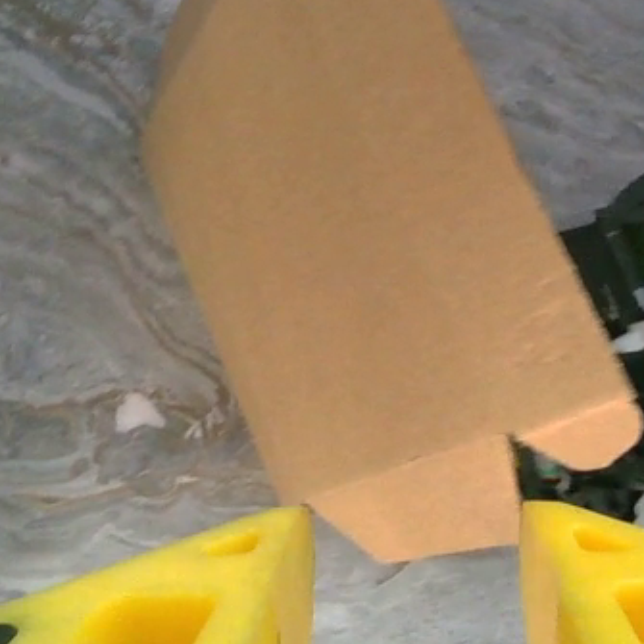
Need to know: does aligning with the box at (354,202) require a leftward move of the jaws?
yes

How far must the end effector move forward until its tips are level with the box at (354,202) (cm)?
~16.4 cm

